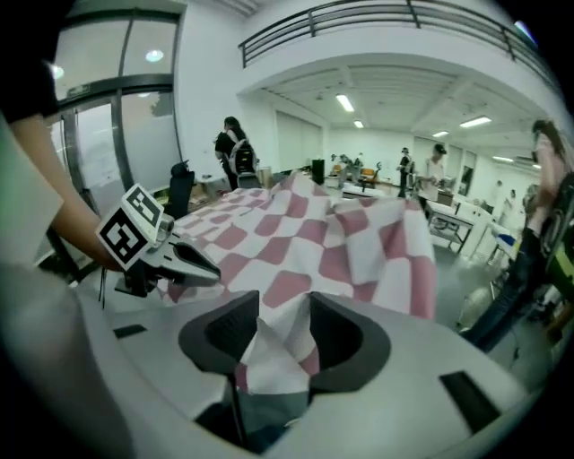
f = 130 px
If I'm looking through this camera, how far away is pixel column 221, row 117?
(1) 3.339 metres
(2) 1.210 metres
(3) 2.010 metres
(3)

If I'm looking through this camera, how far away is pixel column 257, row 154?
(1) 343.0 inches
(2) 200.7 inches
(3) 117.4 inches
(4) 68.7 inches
(3)

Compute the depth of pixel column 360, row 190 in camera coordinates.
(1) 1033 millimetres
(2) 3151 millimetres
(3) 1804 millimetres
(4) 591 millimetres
(3)

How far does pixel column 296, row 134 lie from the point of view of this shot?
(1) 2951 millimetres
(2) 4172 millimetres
(2)

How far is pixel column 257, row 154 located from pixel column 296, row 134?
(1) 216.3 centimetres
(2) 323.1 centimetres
(1)

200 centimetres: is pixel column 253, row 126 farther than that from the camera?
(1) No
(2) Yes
(2)

